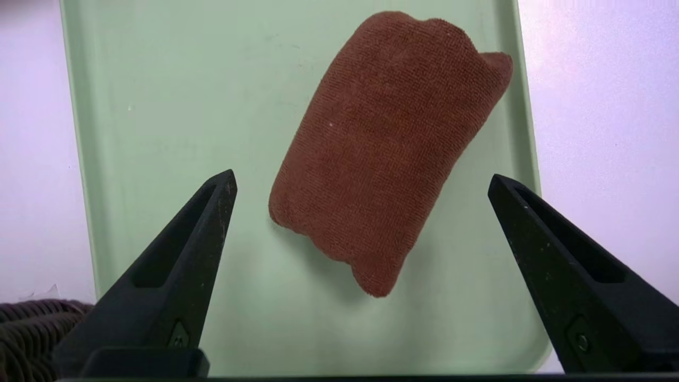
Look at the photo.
Is the spot at pixel (x=205, y=223) nearer to the point the photo was taken from than the spot at pixel (x=288, y=62)?
(1) No (2) Yes

2

Is it the case that the spot at pixel (x=315, y=145) lies farther from the camera than the spot at pixel (x=132, y=273)?
(1) No (2) Yes

2

Given 6 centimetres, is the spot at pixel (x=431, y=178) nearer the camera than that?
(1) Yes (2) No

2

Depth of the spot at pixel (x=183, y=42) from the viewer?
(1) 43.1 centimetres (2) 21.6 centimetres

2

depth of the spot at pixel (x=264, y=46)
(1) 43.6 centimetres (2) 20.9 centimetres (3) 10.0 centimetres

2

How far would I have to move to get from the spot at pixel (x=132, y=273) to the spot at pixel (x=431, y=178) in a straight line?
(1) 5.5 centimetres (2) 2.7 centimetres (3) 11.1 centimetres (4) 22.5 centimetres

3

